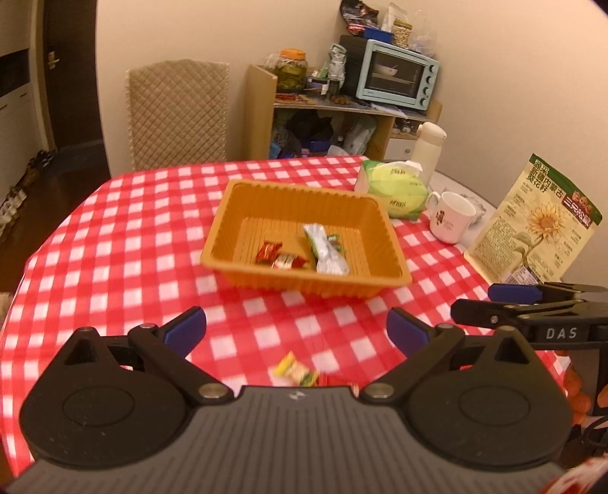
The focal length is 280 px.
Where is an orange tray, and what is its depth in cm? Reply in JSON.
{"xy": [254, 213], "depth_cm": 50.0}
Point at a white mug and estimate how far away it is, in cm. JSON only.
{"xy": [452, 213], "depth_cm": 48.7}
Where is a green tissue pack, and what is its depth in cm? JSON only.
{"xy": [393, 182], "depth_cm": 53.0}
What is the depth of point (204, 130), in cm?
109.7
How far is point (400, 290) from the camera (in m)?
0.420
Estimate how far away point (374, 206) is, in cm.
48.9
